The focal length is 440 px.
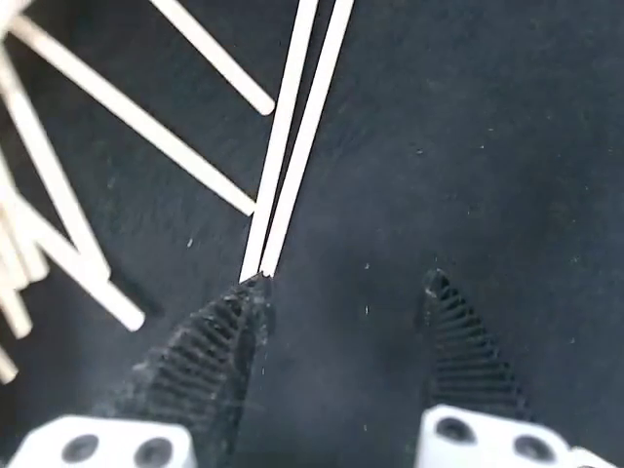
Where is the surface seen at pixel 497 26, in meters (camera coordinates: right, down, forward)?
(0.071, -0.074, 0.164)

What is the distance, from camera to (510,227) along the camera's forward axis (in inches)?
7.02

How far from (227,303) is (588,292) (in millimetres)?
158

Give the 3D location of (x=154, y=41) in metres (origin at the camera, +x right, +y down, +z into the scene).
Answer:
(-0.051, -0.062, 0.149)

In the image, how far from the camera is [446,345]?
0.324 ft

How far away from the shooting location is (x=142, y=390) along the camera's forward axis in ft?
0.291

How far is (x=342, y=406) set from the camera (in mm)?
182

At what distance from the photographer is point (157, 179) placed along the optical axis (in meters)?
0.157

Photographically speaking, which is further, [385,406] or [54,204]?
[385,406]

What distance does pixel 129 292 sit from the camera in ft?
0.530

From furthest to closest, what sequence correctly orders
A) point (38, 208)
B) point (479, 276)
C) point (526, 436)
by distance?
point (479, 276) > point (38, 208) > point (526, 436)

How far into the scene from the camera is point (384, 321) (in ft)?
0.584

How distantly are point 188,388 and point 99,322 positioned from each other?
8.9 centimetres

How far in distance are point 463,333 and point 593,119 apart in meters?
0.126

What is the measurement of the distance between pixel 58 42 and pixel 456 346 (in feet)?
0.494

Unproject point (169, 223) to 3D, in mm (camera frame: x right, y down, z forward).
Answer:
(-49, -1, 160)

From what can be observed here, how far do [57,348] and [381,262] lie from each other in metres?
0.125

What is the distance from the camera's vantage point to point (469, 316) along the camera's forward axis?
0.108m

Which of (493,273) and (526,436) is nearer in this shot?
(526,436)

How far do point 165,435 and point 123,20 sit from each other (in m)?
0.130

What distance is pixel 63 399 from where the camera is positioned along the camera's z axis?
16.5cm

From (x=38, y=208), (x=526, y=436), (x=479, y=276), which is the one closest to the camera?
(x=526, y=436)

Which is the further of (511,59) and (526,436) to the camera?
(511,59)
